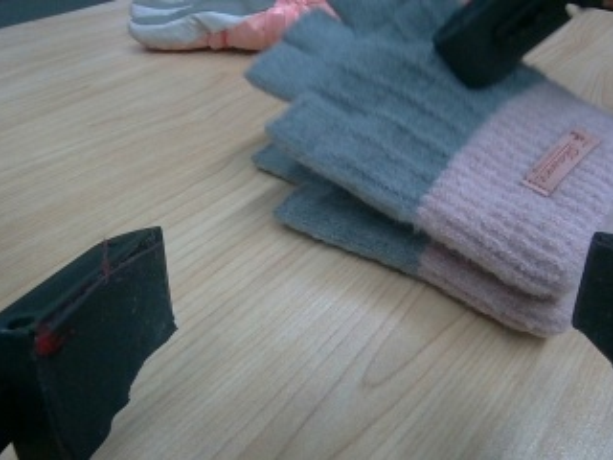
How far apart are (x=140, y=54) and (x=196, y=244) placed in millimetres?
236

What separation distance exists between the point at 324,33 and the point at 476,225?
110 mm

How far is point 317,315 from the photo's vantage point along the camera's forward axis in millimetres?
147

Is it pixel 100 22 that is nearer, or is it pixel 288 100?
pixel 288 100

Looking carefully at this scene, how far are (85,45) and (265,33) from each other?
170mm

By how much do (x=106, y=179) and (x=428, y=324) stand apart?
0.172m

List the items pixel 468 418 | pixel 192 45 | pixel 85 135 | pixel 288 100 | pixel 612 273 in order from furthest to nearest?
pixel 192 45 > pixel 85 135 > pixel 288 100 > pixel 468 418 > pixel 612 273

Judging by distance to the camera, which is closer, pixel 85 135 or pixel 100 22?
pixel 85 135

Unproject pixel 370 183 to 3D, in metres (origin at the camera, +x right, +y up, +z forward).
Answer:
(0.023, 0.017, 0.147)

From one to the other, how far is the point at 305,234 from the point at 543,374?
101 millimetres

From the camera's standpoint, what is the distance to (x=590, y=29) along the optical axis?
13.20 inches

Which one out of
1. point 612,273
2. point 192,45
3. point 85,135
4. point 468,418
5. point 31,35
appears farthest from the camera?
point 31,35

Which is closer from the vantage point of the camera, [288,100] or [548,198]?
[548,198]

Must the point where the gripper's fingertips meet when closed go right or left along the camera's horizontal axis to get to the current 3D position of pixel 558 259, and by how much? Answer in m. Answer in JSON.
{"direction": "right", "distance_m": 0.052}

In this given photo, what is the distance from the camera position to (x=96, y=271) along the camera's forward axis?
0.070 meters

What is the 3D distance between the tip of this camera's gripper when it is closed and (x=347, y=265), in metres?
0.051

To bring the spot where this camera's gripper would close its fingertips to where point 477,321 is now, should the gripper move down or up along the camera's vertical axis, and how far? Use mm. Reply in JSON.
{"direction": "down", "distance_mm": 24}

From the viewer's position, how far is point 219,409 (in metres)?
0.125

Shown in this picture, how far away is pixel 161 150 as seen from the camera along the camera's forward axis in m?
0.234

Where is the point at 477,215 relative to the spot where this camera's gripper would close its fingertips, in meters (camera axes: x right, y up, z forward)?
(0.039, 0.012, 0.019)

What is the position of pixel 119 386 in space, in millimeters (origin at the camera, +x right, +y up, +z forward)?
(-32, -27, 74)

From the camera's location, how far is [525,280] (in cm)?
12.2

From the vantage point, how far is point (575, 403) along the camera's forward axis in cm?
11.7

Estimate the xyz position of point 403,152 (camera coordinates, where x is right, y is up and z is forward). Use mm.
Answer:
(35, 28, 149)

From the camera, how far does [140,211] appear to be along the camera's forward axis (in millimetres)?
195

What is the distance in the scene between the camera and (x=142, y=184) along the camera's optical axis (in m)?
0.211

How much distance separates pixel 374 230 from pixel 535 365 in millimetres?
72
